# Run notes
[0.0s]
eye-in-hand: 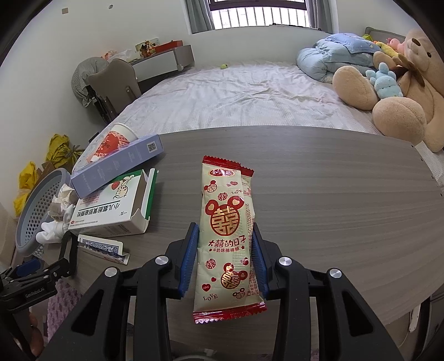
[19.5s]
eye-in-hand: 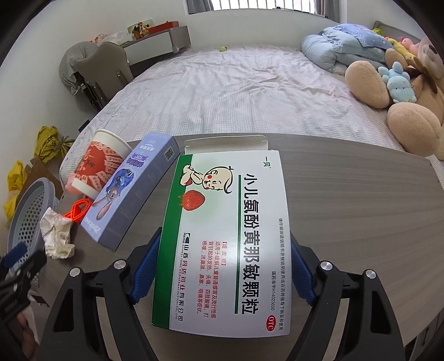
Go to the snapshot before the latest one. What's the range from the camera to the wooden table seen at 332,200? Roughly 6.5 inches from the viewpoint.
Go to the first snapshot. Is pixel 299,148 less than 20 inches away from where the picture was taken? Yes.
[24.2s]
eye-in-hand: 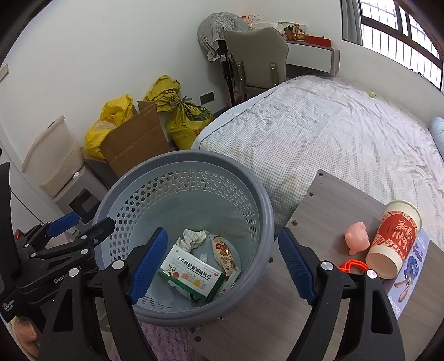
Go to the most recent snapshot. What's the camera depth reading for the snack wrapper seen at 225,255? I'd say 15.8 inches.
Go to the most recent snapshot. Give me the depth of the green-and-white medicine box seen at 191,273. Its depth is about 13.3 inches.
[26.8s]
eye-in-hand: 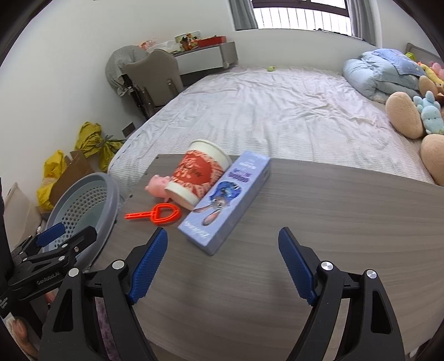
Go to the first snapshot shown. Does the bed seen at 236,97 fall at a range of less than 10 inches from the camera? No.
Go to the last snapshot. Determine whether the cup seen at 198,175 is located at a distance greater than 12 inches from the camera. No.
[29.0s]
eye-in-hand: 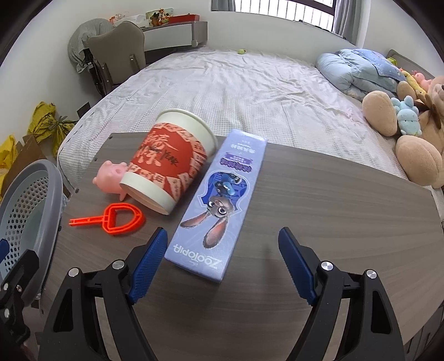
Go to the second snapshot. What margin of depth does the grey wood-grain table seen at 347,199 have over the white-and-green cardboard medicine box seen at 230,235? About 2.3 inches.
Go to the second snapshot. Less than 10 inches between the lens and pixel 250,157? Yes.
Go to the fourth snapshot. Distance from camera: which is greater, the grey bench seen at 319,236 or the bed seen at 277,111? My answer is the bed.
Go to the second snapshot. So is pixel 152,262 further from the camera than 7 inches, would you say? No.
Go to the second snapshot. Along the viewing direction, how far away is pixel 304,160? That's 7.5 inches.
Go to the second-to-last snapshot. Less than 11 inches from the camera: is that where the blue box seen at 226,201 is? Yes.
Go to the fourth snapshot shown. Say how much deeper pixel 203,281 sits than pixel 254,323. 1.6 inches behind.
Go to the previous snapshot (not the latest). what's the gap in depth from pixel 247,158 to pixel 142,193 About 1.9 inches.
